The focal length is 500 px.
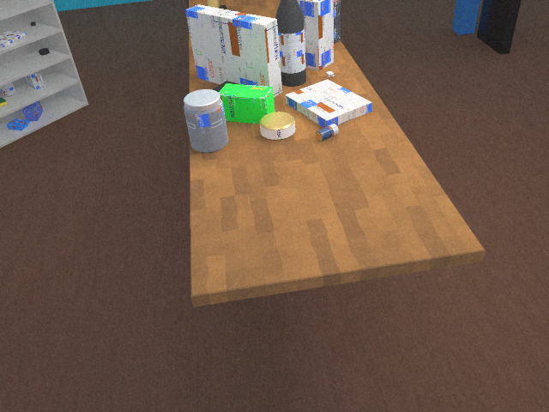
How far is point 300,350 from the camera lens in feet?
4.94

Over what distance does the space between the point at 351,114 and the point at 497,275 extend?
860mm

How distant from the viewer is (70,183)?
2.32 meters

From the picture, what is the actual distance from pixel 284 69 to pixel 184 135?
4.276ft

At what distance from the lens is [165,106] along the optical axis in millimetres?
2857

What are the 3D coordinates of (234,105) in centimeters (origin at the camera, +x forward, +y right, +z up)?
(123.6, -9.9, 25.1)

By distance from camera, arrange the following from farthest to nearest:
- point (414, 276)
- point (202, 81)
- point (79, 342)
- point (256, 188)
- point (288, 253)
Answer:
1. point (414, 276)
2. point (79, 342)
3. point (202, 81)
4. point (256, 188)
5. point (288, 253)

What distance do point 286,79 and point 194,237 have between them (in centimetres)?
64.8

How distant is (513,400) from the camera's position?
1.33m

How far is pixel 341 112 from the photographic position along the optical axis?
1.21 meters

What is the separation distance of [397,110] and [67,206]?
5.560 feet

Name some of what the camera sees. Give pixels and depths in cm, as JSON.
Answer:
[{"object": "battery", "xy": [327, 132], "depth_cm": 115.1}, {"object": "box", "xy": [328, 103], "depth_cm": 125.2}, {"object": "can", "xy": [277, 125], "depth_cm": 116.6}]

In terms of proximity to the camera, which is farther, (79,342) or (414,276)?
(414,276)

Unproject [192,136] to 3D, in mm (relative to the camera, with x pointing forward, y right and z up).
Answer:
(1141, -188, 161)

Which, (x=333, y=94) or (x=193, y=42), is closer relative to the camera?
(x=333, y=94)

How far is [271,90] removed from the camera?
4.073 ft

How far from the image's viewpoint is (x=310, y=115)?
123.8 cm

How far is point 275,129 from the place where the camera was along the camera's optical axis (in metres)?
1.16
